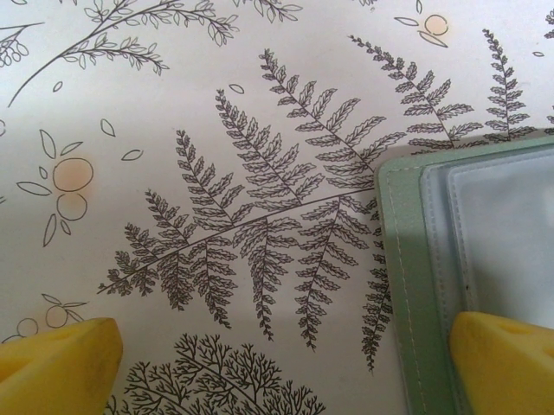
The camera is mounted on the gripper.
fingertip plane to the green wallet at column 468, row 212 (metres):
0.018
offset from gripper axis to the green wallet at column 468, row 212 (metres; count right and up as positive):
(+0.053, +0.028)
